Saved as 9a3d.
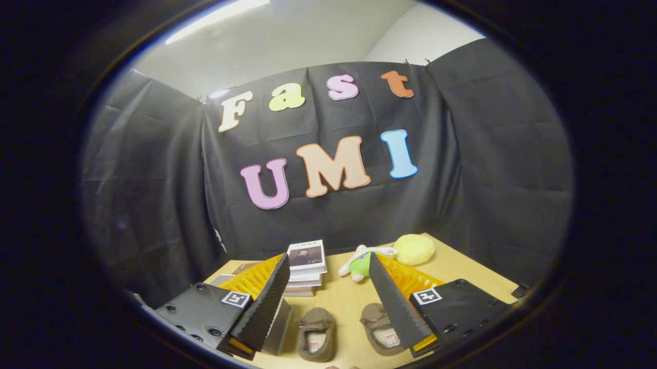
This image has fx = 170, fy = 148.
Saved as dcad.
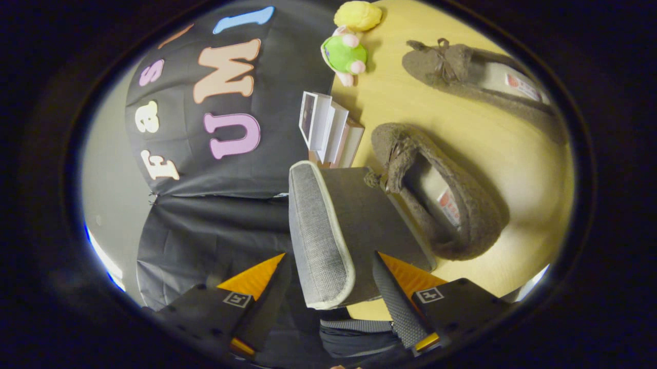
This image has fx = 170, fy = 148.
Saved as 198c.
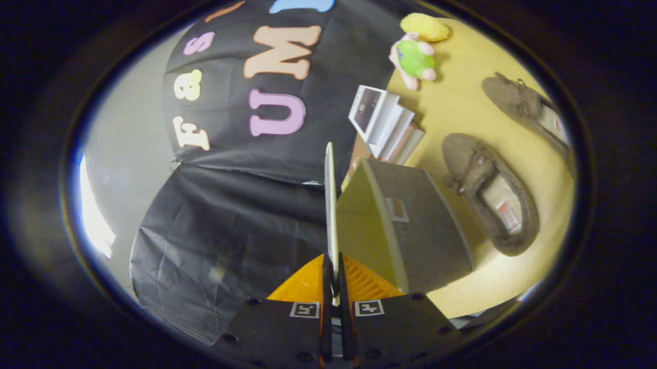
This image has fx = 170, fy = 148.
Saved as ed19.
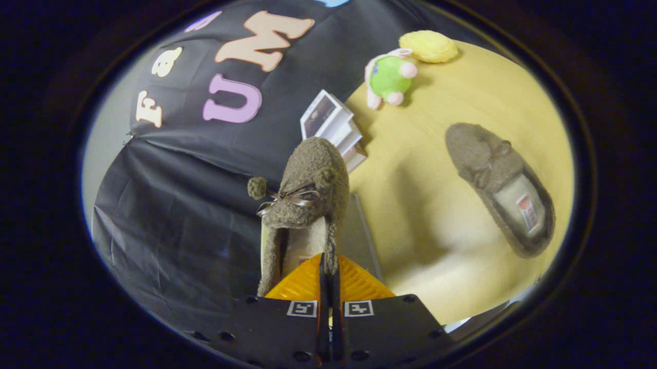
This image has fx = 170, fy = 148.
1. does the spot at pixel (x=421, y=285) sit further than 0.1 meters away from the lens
yes
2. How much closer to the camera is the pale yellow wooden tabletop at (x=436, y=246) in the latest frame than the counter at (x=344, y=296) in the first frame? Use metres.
0.252
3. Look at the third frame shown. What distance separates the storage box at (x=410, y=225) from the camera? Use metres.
0.199
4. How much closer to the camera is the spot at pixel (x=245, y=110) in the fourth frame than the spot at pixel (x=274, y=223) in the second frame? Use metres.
0.248
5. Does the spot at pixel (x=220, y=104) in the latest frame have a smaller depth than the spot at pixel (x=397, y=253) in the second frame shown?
no
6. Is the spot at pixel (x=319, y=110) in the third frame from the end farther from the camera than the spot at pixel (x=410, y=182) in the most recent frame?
yes
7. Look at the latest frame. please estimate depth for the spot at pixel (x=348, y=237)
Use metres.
0.281
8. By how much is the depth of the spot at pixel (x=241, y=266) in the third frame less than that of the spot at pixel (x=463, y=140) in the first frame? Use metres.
0.193
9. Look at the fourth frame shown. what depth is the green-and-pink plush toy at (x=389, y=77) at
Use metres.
0.273
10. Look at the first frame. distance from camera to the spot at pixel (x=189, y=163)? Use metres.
0.791
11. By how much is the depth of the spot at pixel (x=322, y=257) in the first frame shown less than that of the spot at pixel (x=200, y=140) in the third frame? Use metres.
0.232
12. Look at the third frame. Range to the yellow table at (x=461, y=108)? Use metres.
0.232
